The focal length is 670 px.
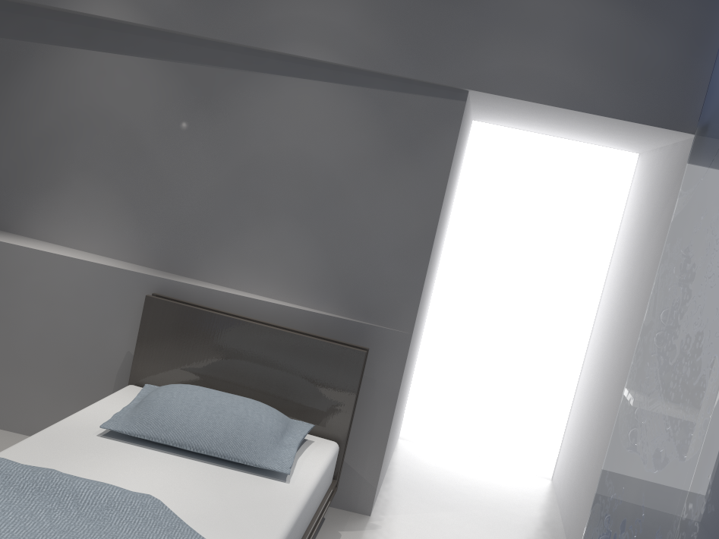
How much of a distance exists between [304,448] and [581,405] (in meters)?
1.77

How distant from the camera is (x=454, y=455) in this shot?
4142 millimetres

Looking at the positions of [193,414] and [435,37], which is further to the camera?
[435,37]

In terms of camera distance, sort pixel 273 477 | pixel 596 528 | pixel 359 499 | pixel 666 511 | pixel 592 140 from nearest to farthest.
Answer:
pixel 666 511 → pixel 273 477 → pixel 596 528 → pixel 359 499 → pixel 592 140

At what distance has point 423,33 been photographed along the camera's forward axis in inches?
113

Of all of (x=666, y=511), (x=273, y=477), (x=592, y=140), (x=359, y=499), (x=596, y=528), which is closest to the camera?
(x=666, y=511)

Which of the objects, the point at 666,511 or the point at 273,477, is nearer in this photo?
the point at 666,511

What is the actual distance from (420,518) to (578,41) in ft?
7.50

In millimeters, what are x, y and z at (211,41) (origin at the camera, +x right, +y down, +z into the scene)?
(-677, -1044, 3085)

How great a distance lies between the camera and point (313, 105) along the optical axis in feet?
9.94

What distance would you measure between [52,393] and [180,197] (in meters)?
1.11

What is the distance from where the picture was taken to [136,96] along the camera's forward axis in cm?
318

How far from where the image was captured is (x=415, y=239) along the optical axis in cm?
301

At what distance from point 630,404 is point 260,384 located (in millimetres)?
1558

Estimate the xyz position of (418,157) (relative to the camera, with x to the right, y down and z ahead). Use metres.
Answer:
(0.26, -0.49, 2.97)

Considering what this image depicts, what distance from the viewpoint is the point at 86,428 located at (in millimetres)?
2508

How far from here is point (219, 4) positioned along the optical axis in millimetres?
2990

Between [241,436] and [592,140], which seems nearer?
[241,436]

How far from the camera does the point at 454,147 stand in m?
2.94

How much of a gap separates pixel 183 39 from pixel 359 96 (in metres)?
0.87

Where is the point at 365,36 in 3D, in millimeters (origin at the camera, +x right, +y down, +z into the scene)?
(26, -1009, 2910)

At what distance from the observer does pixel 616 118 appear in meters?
2.79

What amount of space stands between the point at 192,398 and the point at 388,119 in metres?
1.44
